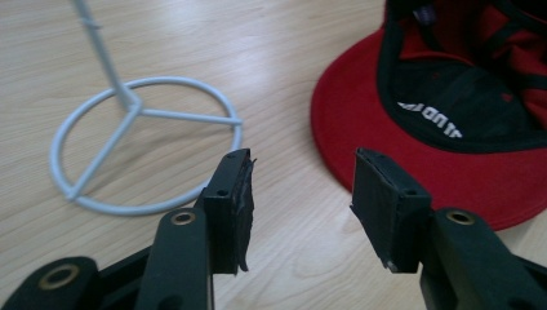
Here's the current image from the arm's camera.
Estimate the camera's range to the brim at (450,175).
Somewhere near 19.9 centimeters.

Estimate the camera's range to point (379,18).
Somewhere near 36.8 centimeters.

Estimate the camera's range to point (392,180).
Somewhere near 7.7 centimeters.

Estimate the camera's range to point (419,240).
Somewhere near 7.3 centimeters.

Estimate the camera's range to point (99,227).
Somewhere near 17.1 centimeters.

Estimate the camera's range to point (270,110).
Somewhere near 24.5 centimeters.

